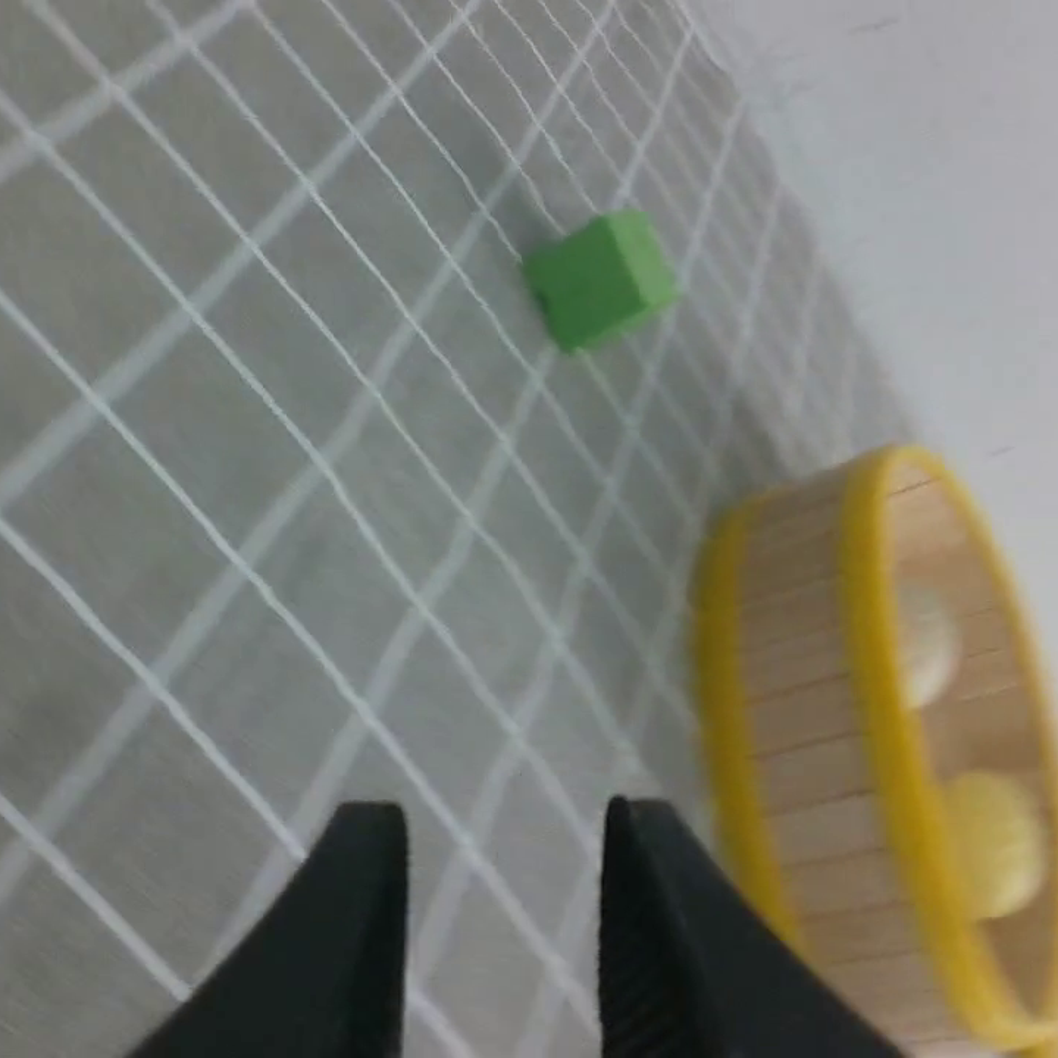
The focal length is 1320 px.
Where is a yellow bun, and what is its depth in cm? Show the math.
Position in the image: (997, 825)
Opposite edges: (983, 771), (1017, 909)
Span in the image = √((1017 − 983)² + (909 − 771)²) = 142 px
Physical span ≈ 5.2 cm
Depth = focal length × physical span / span in the image = 1320 × 5.2 / 142 = 48.3 cm
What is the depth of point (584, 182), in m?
0.501
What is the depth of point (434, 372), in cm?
36.4
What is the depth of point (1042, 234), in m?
0.760
